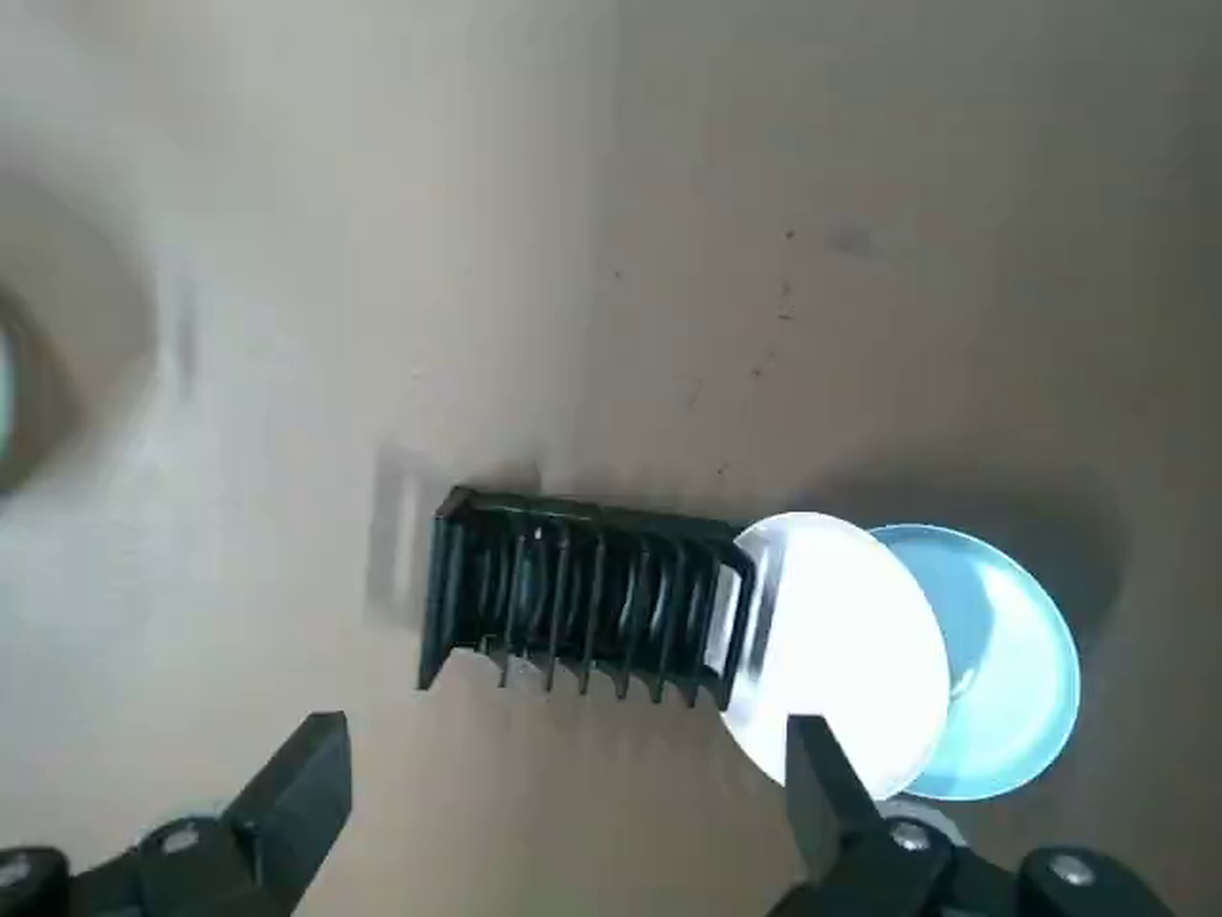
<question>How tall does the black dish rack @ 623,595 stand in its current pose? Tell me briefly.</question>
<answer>I'd say 7.3 cm.</answer>
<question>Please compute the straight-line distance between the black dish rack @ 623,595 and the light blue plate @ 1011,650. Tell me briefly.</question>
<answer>Around 26.1 cm.</answer>
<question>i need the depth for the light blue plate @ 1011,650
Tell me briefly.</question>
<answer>It's about 48.8 cm away.</answer>
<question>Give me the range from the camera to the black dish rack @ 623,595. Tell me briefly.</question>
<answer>Somewhere near 51.6 cm.</answer>
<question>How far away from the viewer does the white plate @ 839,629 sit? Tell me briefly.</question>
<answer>Looks like 47.8 cm.</answer>
